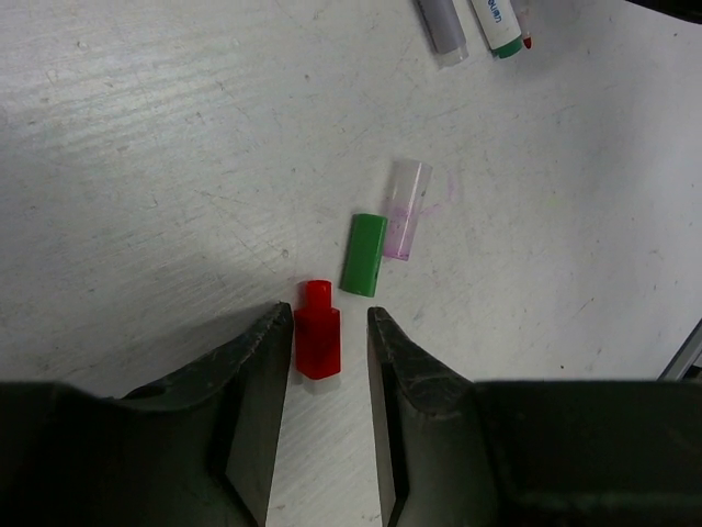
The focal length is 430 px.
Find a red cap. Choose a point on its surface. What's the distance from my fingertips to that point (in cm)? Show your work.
Where the fingertips would meet: at (327, 316), depth ~ 14.9 cm
Red cap: at (318, 321), depth ~ 14.8 cm
Ahead = object depth - fingertip depth = 14.8 - 14.9 = -0.1 cm
Right of the fingertips ~ -0.3 cm
Down from the fingertips ~ 0.2 cm
Straight-line distance = sqrt(ahead**2 + right**2 + down**2) = sqrt((-0.1)**2 + (-0.3)**2 + 0.2**2) = 0.4 cm
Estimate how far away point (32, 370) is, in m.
0.110
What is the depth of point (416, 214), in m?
0.168
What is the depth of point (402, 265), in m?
0.183
